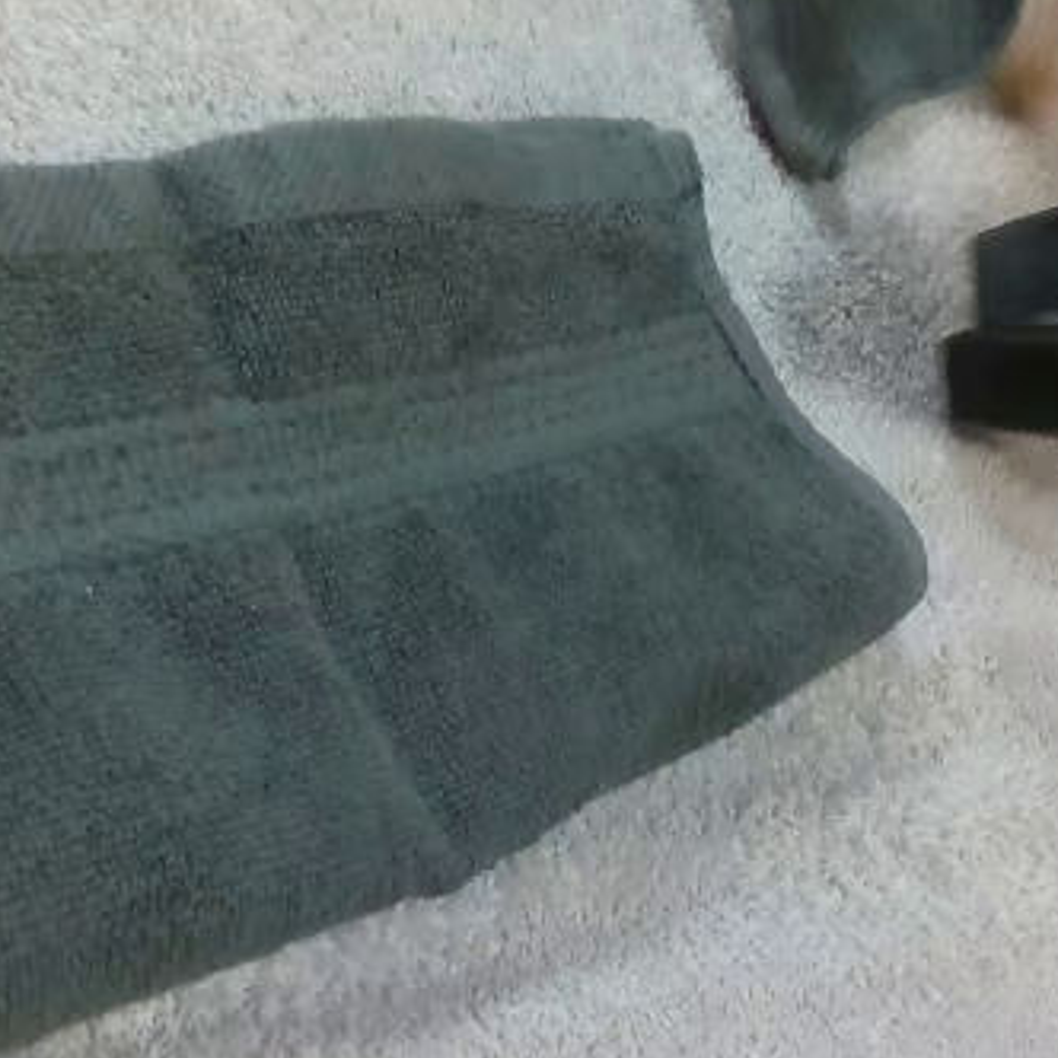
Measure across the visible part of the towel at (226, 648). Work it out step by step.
True span ≈ 14.6 cm
Opposite edges: (178, 154), (257, 954)
Span in the image = sqrt((257 - 178)^2 + (954 - 154)^2) = 804 px
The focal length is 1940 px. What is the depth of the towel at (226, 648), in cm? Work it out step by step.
Depth = focal length * true span / span in the image = 1940 * 14.6 / 804 = 35.2 cm
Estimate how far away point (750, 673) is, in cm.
40.7
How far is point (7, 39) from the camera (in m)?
0.337
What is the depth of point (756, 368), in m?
0.442
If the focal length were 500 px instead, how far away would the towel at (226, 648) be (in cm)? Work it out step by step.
Depth = focal length * true span / span in the image = 500 * 14.6 / 804 = 9.1 cm
